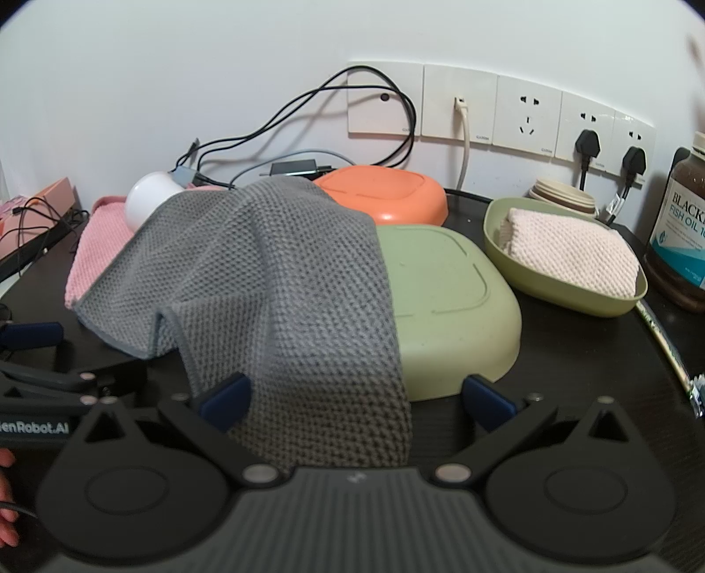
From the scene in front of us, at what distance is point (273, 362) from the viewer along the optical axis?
13.2 cm

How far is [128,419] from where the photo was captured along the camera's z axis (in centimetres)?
6.5

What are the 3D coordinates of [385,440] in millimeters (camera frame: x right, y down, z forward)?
(10, 49, 108)

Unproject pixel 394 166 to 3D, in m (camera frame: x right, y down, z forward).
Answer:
(0.042, -0.159, 0.360)

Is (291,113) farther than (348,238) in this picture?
Yes

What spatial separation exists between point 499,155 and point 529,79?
0.351 ft

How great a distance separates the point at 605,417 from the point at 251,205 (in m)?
0.19

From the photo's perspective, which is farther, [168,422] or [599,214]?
[599,214]

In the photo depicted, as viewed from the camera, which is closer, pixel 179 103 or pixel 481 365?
pixel 481 365

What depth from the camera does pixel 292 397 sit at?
0.400 ft

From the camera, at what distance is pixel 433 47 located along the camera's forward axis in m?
0.27

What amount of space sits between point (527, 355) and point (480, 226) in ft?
0.54

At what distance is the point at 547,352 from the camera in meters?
0.17

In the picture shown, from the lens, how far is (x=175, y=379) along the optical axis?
155 millimetres

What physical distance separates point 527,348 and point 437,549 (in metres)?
0.16

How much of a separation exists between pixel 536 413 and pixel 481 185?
350mm

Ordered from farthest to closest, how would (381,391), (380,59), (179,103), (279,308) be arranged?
1. (179,103)
2. (380,59)
3. (279,308)
4. (381,391)

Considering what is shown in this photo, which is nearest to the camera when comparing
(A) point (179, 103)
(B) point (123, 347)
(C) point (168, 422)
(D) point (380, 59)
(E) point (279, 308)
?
(C) point (168, 422)

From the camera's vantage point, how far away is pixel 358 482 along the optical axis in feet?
0.17

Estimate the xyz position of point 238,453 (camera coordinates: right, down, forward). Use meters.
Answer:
(-0.026, 0.032, 0.061)

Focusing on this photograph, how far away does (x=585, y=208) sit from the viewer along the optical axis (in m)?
0.28

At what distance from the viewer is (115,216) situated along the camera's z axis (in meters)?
0.27

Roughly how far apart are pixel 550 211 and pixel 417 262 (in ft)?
0.60
